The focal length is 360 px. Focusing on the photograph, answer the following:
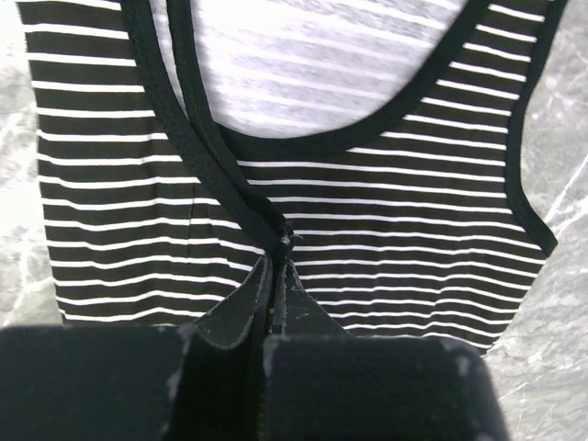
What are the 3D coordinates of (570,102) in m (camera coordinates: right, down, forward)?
(0.164, -0.071, 0.211)

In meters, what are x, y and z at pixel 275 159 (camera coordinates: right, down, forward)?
(-0.009, -0.032, 0.180)

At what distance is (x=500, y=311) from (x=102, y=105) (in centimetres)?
27.5

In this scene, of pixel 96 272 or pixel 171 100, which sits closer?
pixel 171 100

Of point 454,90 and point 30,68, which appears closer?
point 30,68

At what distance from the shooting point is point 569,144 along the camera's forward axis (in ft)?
0.73

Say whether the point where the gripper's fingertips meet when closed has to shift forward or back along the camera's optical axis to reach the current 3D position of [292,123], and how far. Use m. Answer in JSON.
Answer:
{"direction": "forward", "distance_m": 0.028}

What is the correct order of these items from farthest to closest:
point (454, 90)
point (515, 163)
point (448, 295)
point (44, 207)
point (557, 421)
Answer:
point (557, 421) > point (448, 295) > point (515, 163) > point (454, 90) > point (44, 207)

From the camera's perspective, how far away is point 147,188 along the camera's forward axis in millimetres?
170

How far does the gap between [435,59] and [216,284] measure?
16.4cm

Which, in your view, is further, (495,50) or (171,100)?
(495,50)

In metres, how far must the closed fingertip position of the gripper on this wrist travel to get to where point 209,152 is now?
0.06

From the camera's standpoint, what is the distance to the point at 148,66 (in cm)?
15.0

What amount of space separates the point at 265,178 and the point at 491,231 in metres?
0.15

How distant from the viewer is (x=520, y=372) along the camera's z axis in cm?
30.3

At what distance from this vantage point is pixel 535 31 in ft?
0.61

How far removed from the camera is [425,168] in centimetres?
20.0

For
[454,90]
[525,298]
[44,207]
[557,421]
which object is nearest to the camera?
[44,207]

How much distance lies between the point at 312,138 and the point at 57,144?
0.12 metres

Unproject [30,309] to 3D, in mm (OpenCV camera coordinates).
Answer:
(-134, 44, 182)

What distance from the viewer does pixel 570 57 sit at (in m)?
0.20

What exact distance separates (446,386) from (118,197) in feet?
0.55

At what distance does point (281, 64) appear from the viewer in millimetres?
166

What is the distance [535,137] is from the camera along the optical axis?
21.4 cm

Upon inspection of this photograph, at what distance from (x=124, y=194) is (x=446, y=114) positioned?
6.66 inches

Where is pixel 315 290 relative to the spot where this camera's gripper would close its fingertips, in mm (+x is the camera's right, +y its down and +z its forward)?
(19, 23, 64)

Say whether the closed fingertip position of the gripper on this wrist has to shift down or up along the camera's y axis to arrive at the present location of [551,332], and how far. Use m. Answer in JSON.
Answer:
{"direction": "down", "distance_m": 0.072}
